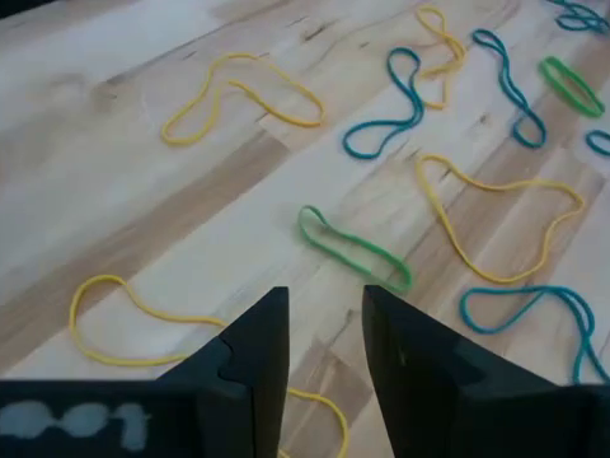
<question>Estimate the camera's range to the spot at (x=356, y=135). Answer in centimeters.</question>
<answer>29.9 centimeters</answer>
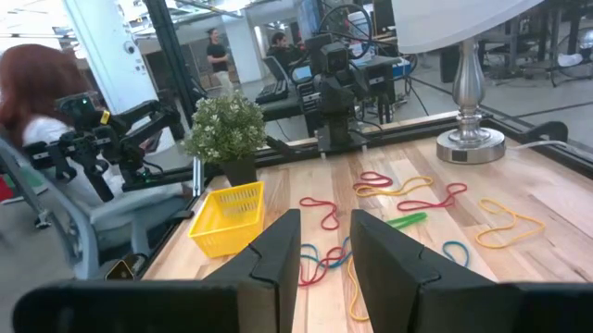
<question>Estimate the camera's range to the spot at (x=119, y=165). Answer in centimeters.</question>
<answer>83.0 centimeters</answer>
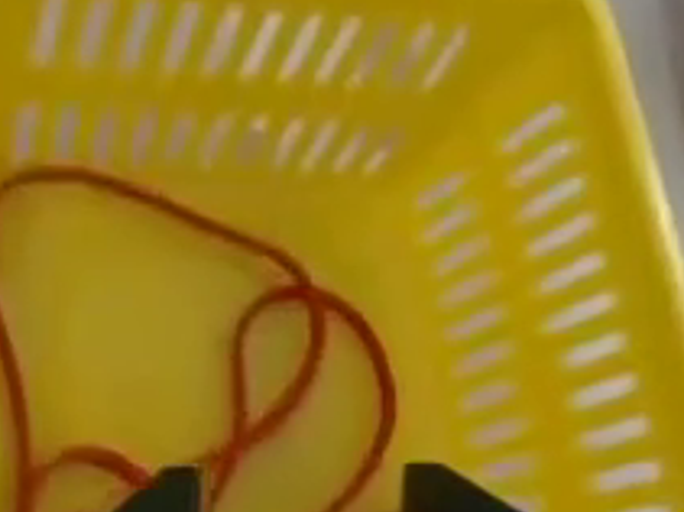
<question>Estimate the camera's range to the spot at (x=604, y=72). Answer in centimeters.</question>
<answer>17.9 centimeters</answer>
